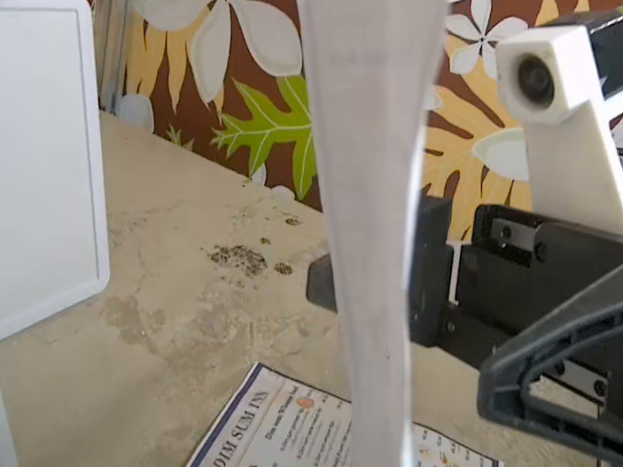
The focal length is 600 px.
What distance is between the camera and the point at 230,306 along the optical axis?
1.827 ft

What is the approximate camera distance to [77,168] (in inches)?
19.23

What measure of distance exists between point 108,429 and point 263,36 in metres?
0.509

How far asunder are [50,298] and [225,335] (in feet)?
0.430

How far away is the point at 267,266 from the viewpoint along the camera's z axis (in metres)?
0.623

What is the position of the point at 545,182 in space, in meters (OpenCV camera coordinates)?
(0.099, -0.020, 0.237)

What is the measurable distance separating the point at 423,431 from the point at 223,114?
0.524 meters

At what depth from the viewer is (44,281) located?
0.488 m

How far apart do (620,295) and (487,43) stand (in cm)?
53.6

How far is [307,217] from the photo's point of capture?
2.393 feet

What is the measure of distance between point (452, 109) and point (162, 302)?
38.1 centimetres

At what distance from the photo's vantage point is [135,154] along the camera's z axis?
29.93 inches

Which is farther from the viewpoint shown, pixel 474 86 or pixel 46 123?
pixel 474 86

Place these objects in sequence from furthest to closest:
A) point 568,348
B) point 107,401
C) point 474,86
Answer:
1. point 474,86
2. point 107,401
3. point 568,348

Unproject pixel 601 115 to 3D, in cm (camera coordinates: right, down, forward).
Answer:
(10.9, -4.2, 20.7)

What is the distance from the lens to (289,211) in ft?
2.395

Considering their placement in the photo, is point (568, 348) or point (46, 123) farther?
point (46, 123)

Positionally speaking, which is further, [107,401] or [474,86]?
[474,86]

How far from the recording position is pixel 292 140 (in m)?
0.813

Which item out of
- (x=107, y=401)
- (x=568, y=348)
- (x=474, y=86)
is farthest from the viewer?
(x=474, y=86)

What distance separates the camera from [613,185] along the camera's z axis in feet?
0.697

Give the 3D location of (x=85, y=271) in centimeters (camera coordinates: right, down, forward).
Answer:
(-17.4, 2.5, 51.7)

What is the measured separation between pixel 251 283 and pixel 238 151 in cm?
31.1
